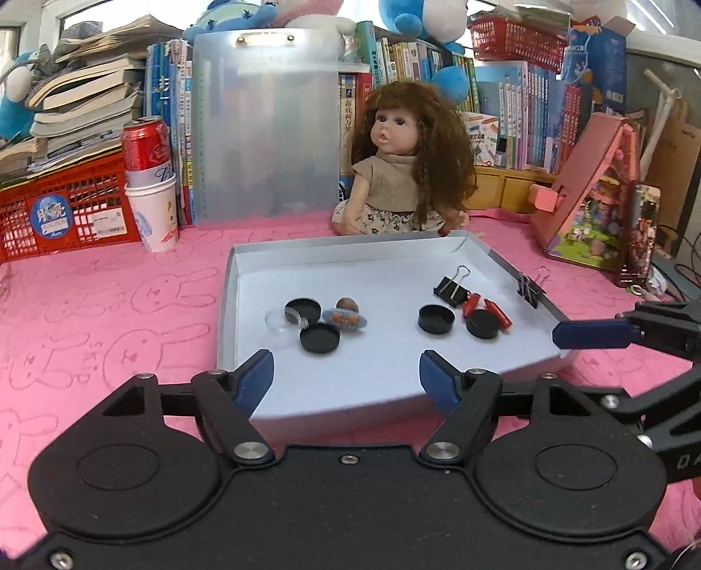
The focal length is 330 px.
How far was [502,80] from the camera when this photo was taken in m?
0.52

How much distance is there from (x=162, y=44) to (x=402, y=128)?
36.9 cm

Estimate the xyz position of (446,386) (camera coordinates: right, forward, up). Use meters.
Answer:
(0.034, 0.106, -0.038)

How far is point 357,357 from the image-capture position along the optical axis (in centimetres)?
26.2

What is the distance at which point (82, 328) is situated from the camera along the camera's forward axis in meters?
0.26

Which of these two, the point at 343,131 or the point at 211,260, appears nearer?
the point at 211,260

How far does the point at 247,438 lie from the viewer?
0.205 feet

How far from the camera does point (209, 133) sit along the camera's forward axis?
1.404 ft

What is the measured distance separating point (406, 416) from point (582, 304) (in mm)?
300

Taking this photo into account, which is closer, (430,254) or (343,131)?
(430,254)

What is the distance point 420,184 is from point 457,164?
2.35 inches

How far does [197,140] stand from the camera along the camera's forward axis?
16.72 inches

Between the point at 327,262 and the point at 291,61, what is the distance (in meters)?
0.32

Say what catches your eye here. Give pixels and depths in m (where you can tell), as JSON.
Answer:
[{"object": "cup", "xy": [154, 217], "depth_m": 0.380}, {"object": "can", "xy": [147, 151], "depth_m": 0.329}, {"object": "black clip", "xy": [451, 292], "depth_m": 0.332}, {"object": "clear dome", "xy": [278, 317]}, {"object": "pink tabletop", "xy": [110, 307], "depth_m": 0.291}, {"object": "doll", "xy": [401, 176], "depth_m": 0.430}]

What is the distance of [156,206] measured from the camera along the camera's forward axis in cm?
37.4

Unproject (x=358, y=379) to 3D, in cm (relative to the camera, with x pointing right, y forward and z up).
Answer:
(0.7, 24.3, -7.9)

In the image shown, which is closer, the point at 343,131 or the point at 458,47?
the point at 343,131

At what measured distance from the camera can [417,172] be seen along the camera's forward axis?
424 mm
